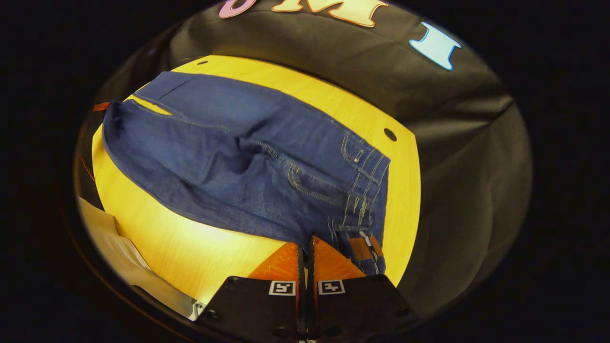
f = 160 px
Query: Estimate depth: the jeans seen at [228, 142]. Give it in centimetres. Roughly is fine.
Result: It's about 23 centimeters away.
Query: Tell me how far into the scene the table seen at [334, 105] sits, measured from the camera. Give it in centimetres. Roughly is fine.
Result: Depth: 38 centimeters.
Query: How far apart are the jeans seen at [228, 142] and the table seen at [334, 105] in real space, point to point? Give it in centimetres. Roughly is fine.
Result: 30 centimeters or so.
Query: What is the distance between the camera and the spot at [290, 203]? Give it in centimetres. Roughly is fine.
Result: 22 centimeters, roughly.
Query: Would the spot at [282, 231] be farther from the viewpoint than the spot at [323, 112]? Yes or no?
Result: No.
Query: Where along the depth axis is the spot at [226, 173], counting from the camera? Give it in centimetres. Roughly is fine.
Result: About 22 centimeters.
